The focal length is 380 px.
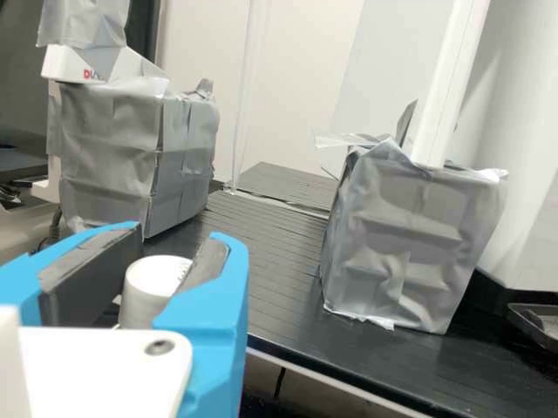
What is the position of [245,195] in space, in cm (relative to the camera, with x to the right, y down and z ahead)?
(-5.1, -1.8, 51.6)

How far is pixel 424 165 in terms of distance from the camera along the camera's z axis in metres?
0.234

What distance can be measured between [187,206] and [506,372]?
0.279m

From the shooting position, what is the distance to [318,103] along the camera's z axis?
102.1 cm

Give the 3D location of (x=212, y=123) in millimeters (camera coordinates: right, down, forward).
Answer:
(-68, -83, 370)

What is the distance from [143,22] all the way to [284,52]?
0.394 meters

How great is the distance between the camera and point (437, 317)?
0.867ft

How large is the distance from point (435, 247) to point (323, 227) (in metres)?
0.201

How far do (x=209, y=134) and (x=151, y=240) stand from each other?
0.117m

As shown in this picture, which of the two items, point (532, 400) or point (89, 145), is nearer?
point (532, 400)

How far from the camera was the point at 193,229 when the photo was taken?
359 millimetres

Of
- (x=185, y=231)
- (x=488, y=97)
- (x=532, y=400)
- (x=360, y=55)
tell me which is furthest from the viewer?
(x=360, y=55)

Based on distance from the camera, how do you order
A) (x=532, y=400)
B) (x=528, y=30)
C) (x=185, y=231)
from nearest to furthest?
(x=532, y=400), (x=528, y=30), (x=185, y=231)

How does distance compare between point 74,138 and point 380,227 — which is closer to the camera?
point 380,227

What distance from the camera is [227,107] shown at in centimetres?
109.5

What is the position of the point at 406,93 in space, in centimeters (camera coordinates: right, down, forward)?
(11.3, -10.5, 34.9)

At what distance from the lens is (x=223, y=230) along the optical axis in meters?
0.373

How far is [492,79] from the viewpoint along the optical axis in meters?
0.295

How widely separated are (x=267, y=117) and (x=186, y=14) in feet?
1.197

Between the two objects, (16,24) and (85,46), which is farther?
(16,24)

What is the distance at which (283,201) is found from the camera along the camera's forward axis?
0.525 meters

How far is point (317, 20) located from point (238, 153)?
84.2 centimetres

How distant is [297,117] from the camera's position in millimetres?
1046
